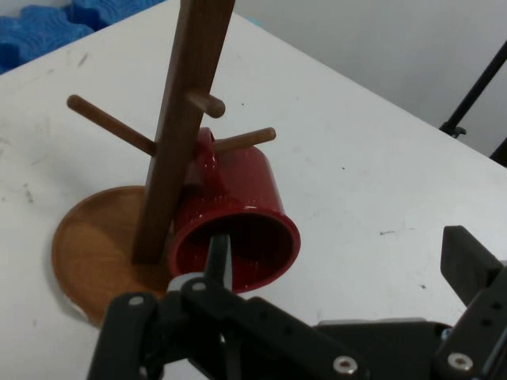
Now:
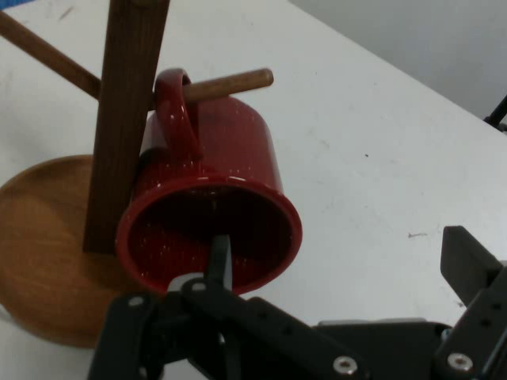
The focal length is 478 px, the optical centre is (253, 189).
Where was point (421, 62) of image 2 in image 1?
[388, 71]
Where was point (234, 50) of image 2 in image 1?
[227, 82]
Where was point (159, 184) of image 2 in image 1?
[200, 215]
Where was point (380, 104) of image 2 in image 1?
[353, 121]
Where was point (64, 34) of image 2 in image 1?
[85, 80]
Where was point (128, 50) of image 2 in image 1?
[178, 126]
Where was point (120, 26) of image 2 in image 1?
[174, 112]
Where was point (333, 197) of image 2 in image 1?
[319, 206]
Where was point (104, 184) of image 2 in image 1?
[154, 214]
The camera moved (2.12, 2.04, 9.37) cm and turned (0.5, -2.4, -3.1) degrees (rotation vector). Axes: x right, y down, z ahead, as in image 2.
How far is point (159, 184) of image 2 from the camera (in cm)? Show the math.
Same point in image 1: (200, 215)
Lens distortion: small
With the camera's turn undone = (200, 215) rotated by (-0.5, 2.4, 3.1) degrees = (219, 217)
Shift in x = 219 − 159 = 60 px
Pixels from centre = 219 − 253 = -34 px
Depth = (focal length × move right − pixels from centre × move ahead) / shift = (478 × 2.12 − (-34) × 9.37) / 60 = (1013.36 − (-318.58)) / 60 = 1331.94 / 60 = 22.2 cm
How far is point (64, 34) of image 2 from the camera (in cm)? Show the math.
Same point in image 1: (85, 80)
Lens distortion: small
With the camera's turn undone = (85, 80) rotated by (-0.5, 2.4, 3.1) degrees = (113, 78)
Shift in x = 113 − 64 = 49 px
Pixels from centre = 113 − 253 = -140 px
Depth = (focal length × move right − pixels from centre × move ahead) / shift = (478 × 2.12 − (-140) × 9.37) / 49 = (1013.36 − (-1311.8)) / 49 = 2325.16 / 49 = 47.5 cm
